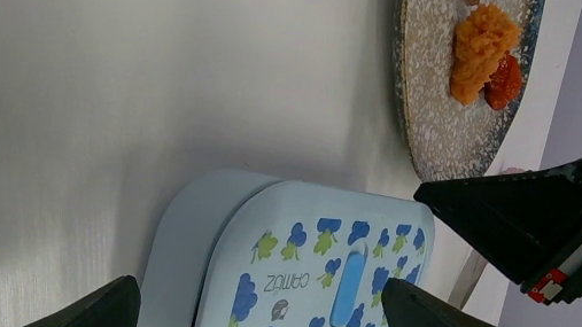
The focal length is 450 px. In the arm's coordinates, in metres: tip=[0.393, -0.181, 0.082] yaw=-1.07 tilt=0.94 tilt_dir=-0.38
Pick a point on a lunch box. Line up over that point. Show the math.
Lunch box: pixel (170, 285)
Going straight down, the gripper lands at: (220, 270)
Error right in the picture ≈ -0.010 m
Error up in the picture ≈ -0.008 m
Picture right, in the arm's axes = (cos(yaw), sin(yaw)) = (cos(-1.07), sin(-1.07)) = (0.480, -0.877)
Picture up, in the arm's axes = (-sin(yaw), cos(yaw)) = (0.877, 0.480)
Move = error right × picture right + error up × picture up = -0.010 × (0.480, -0.877) + (-0.008) × (0.877, 0.480) = (-0.012, 0.005) m
Target = tip + move = (0.393, -0.181) + (-0.012, 0.005) = (0.381, -0.176) m
Length of the move = √((-0.012)² + 0.005²) = 0.013 m
Lined up before moving (within 0.02 m)? 0.013 < 0.02, so yes
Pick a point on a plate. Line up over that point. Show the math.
Plate: pixel (434, 101)
Going straight down, the gripper lands at: (220, 270)
Error right in the picture ≈ 0.247 m
Error up in the picture ≈ 0.053 m
Picture right, in the arm's axes = (cos(yaw), sin(yaw)) = (cos(-1.07), sin(-1.07)) = (0.480, -0.877)
Picture up, in the arm's axes = (-sin(yaw), cos(yaw)) = (0.877, 0.480)
Move = error right × picture right + error up × picture up = 0.247 × (0.480, -0.877) + 0.053 × (0.877, 0.480) = (0.165, -0.191) m
Target = tip + move = (0.393, -0.181) + (0.165, -0.191) = (0.558, -0.372) m
Length of the move = √(0.165² + (-0.191)²) = 0.252 m
Lined up before moving (within 0.02 m)? 0.252 ≥ 0.02, so no
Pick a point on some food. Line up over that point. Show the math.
Food: pixel (480, 49)
Going straight down, the gripper lands at: (220, 270)
Error right in the picture ≈ 0.262 m
Error up in the picture ≈ 0.091 m
Picture right, in the arm's axes = (cos(yaw), sin(yaw)) = (cos(-1.07), sin(-1.07)) = (0.480, -0.877)
Picture up, in the arm's axes = (-sin(yaw), cos(yaw)) = (0.877, 0.480)
Move = error right × picture right + error up × picture up = 0.262 × (0.480, -0.877) + 0.091 × (0.877, 0.480) = (0.206, -0.186) m
Target = tip + move = (0.393, -0.181) + (0.206, -0.186) = (0.599, -0.367) m
Length of the move = √(0.206² + (-0.186)²) = 0.278 m
Lined up before moving (within 0.02 m)? 0.278 ≥ 0.02, so no
